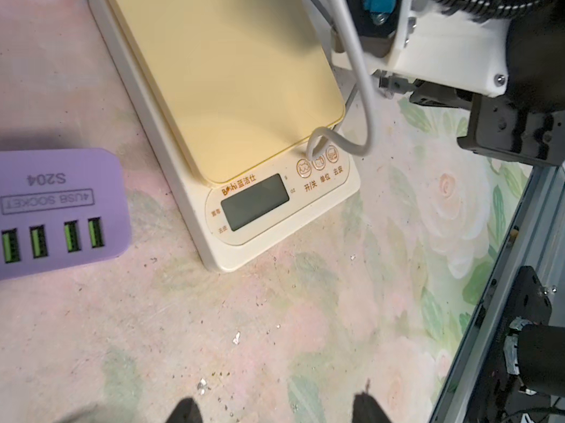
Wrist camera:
fingertips to the purple power strip along approach axis (millimeters): 72
end effector tip to the electronic scale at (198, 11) distance (millimeters): 185
TCP lateral offset to the purple power strip (millimeters): left by 102
EE-frame vertical error the purple power strip (millimeters): up by 23
